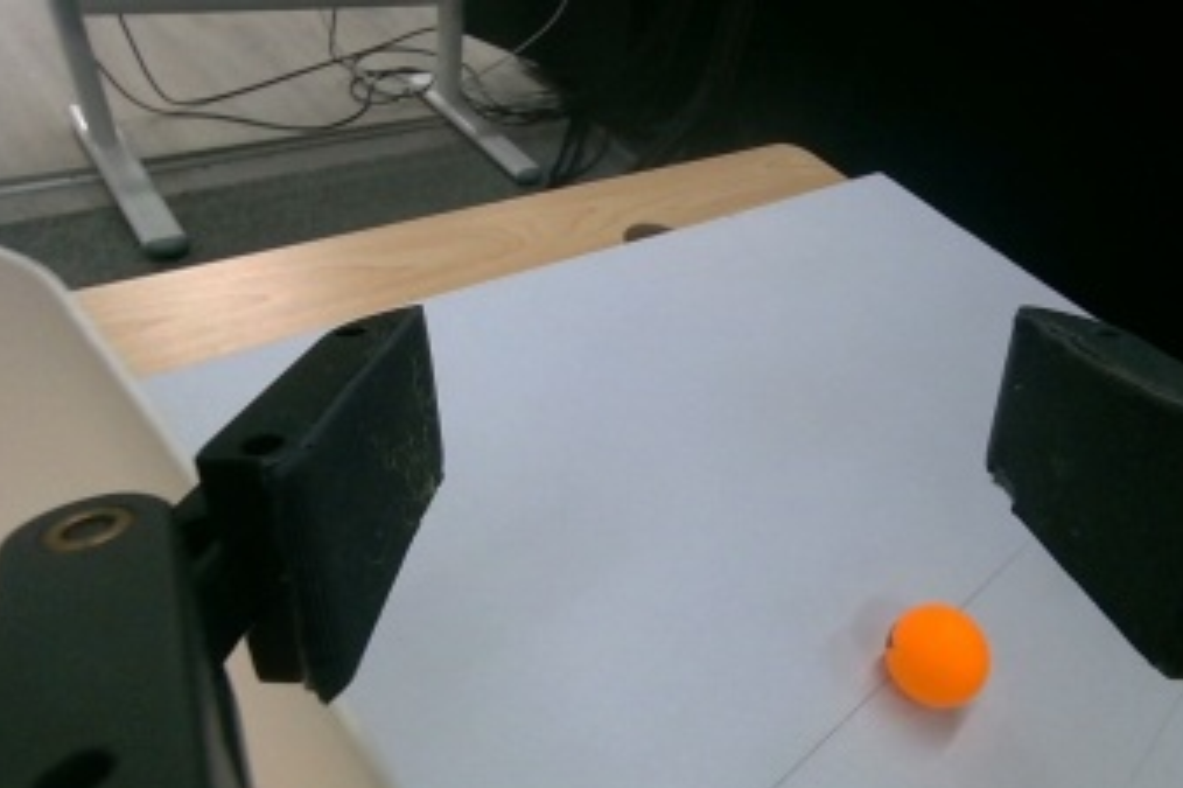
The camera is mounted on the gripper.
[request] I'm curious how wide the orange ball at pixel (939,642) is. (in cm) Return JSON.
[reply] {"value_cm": 3.9}
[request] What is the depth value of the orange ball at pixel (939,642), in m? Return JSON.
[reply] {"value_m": 0.295}
